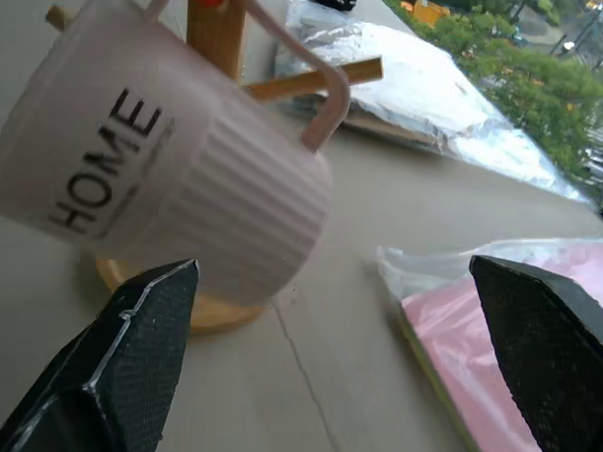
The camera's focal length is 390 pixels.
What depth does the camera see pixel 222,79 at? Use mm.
135mm
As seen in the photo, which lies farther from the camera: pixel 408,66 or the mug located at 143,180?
Pixel 408,66
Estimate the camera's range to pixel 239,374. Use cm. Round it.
21cm
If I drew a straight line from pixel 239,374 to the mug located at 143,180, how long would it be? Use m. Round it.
0.13m
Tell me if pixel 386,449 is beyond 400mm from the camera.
Nope
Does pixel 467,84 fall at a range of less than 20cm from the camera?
Nope
